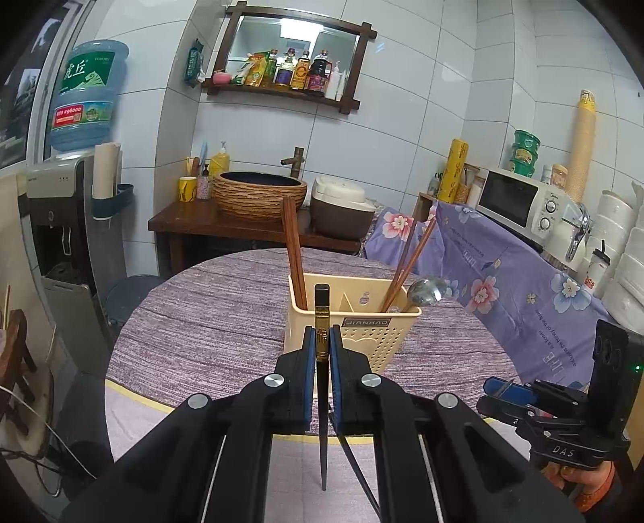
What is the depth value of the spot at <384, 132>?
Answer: About 113.5 centimeters
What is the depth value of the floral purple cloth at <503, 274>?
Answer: About 73.0 centimeters
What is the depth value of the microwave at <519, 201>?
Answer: About 75.9 centimeters
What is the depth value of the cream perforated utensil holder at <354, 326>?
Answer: About 24.1 centimeters
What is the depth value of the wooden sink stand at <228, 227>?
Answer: About 77.6 centimeters
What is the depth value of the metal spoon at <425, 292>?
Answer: About 26.8 centimeters
